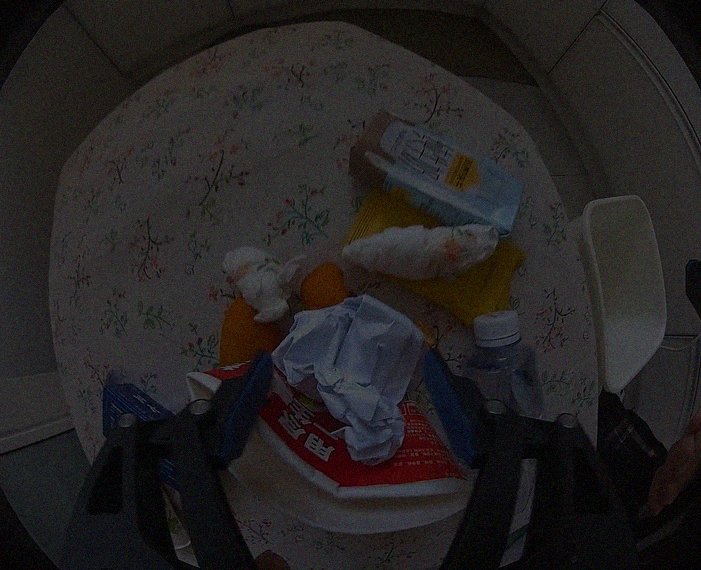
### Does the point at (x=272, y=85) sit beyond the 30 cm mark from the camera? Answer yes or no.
No.

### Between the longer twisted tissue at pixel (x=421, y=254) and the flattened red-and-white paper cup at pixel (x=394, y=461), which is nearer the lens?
the flattened red-and-white paper cup

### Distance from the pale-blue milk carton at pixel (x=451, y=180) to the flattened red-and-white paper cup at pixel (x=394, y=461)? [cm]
They're about 16.8 cm apart.

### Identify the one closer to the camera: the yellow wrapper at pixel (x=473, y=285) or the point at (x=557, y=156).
The yellow wrapper at pixel (x=473, y=285) is closest.

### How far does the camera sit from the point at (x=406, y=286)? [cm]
Maybe 17.9 cm.

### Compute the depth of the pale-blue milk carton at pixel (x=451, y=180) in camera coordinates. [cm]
Somewhere near 16.2 cm.

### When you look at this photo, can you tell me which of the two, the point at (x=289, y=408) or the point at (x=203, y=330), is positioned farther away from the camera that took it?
That's the point at (x=203, y=330).

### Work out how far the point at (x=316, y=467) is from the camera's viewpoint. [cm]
Its depth is about 9.5 cm.

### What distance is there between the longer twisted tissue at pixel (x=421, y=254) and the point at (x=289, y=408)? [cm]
Best guess: 10.6 cm.

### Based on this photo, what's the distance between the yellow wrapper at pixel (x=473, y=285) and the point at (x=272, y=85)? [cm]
Around 24.4 cm, point to point.

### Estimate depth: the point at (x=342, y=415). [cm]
Estimated at 10.7 cm.

